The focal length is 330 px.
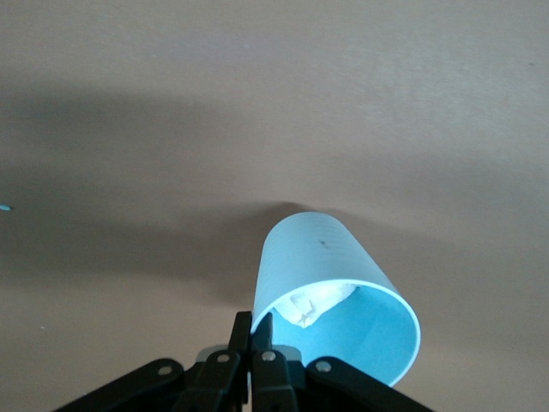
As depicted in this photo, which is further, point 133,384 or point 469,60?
point 469,60

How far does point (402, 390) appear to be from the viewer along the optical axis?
0.922ft

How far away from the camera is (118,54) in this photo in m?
0.19

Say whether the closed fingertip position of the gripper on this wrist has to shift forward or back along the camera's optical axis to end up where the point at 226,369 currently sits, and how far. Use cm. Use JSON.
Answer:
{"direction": "back", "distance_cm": 5.4}

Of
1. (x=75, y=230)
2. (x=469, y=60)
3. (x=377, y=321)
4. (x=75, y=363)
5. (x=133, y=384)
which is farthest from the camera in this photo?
(x=75, y=363)

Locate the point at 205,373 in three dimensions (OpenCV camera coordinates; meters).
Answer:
(-0.023, 0.053, 0.106)

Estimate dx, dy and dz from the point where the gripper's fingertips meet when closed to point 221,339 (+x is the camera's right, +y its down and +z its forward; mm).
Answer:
(-32, 44, 95)

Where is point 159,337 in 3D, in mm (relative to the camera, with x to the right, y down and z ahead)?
(-91, 101, 257)

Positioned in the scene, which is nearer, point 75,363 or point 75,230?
point 75,230

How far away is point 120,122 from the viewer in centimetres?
20.6

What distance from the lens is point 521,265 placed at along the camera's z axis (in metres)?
0.25

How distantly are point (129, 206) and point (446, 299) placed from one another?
0.796 ft

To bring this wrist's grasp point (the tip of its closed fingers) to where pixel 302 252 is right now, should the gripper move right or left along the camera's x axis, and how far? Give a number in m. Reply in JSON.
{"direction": "right", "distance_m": 0.023}

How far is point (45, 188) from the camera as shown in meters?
0.22

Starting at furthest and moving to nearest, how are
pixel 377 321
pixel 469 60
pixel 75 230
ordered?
1. pixel 75 230
2. pixel 469 60
3. pixel 377 321

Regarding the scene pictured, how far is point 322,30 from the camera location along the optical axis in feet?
0.64

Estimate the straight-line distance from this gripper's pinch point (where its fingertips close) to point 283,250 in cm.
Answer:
4.1

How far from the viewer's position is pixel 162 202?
0.730 ft

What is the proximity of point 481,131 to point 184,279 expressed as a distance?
226mm

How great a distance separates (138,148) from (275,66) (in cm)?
10.0

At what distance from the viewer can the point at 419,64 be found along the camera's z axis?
0.659 ft

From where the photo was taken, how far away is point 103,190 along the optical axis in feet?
0.72

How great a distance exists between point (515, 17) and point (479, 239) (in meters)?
0.14

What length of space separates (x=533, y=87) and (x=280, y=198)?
175 mm

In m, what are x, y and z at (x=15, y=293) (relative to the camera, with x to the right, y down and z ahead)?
(-0.192, 0.063, 0.241)
